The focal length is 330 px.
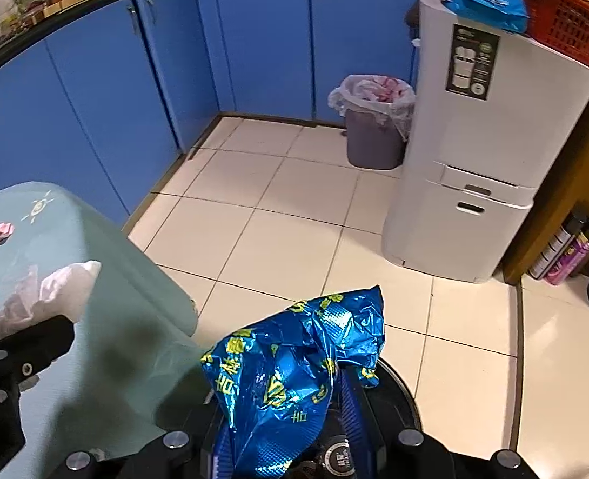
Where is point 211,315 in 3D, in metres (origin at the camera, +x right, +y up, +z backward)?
(-0.228, -0.203, -0.867)

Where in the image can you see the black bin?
(401, 412)

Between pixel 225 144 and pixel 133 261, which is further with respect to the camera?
pixel 225 144

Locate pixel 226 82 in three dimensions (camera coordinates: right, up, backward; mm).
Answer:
(-304, 727, -1380)

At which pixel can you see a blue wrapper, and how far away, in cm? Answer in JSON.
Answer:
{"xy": [288, 385], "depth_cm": 9.8}

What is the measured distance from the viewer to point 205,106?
1.381 meters

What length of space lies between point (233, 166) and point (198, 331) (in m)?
0.695

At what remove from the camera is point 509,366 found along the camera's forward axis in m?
0.714

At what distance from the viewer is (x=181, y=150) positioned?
1.294 m

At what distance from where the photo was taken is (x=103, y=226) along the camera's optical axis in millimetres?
354

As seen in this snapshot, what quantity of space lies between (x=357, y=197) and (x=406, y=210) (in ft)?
1.097

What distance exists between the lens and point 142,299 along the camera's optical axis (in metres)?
0.310

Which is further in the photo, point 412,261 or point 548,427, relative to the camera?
point 412,261

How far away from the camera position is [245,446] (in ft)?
0.275

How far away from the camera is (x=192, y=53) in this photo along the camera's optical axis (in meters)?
1.165

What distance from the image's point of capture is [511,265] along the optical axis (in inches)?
33.42

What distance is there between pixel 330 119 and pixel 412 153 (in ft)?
2.472

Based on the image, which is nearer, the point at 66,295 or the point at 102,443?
the point at 66,295

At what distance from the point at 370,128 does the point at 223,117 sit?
0.787 m
